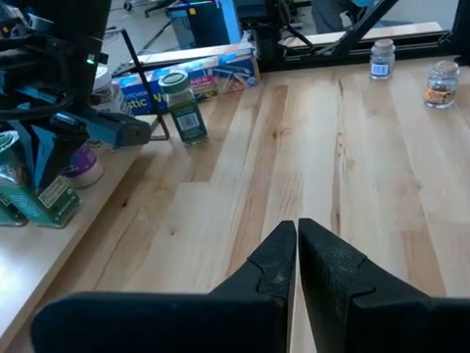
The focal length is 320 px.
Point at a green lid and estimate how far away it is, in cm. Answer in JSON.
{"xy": [175, 81], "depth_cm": 45.1}
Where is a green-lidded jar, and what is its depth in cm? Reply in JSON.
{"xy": [49, 204], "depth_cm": 34.0}
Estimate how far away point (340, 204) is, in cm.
37.4
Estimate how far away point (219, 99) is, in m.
0.612
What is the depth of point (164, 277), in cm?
34.0
